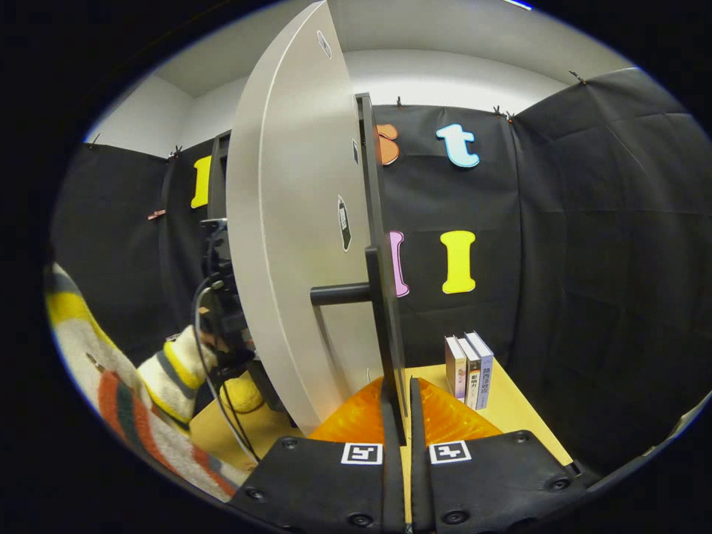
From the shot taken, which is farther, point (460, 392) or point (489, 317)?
point (489, 317)

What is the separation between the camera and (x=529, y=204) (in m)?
0.230

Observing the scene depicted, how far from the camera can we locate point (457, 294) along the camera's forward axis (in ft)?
0.882

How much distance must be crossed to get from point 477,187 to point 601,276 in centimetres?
19.0

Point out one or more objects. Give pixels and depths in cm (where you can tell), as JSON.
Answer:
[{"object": "striped sleeve", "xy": [144, 386]}, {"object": "pale cabinet door", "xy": [292, 222]}, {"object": "yellow table", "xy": [515, 415], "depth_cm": 12.0}]

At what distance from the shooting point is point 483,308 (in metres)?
0.264

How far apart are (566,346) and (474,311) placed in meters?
0.139

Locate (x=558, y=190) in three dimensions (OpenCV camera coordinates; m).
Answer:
(0.232, -0.107, 0.190)

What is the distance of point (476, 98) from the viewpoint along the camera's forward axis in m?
0.236

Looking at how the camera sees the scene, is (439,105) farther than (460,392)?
Yes

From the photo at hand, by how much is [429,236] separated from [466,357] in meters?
0.169

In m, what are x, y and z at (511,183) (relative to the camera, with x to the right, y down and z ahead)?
(0.193, -0.126, 0.240)

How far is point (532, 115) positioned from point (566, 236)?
0.642 ft

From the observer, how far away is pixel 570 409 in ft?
0.535

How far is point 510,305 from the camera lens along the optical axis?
0.842 ft

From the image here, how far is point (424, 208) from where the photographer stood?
0.863 ft

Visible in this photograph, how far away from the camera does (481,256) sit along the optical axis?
0.258 metres
